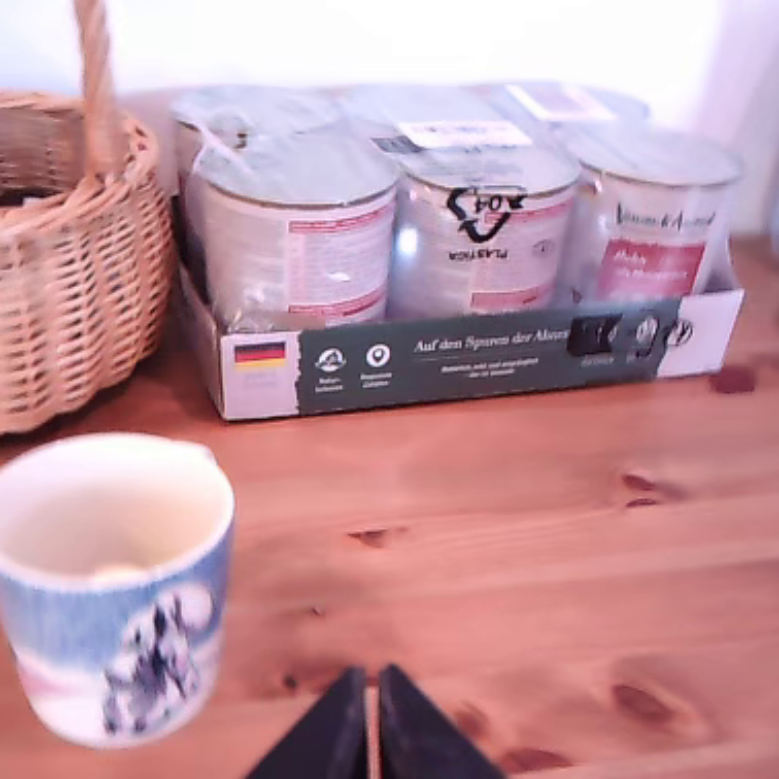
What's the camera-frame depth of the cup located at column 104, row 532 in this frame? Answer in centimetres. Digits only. 35.5
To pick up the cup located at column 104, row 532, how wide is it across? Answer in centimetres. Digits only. 7.5
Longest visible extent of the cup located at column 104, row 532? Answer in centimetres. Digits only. 10.8
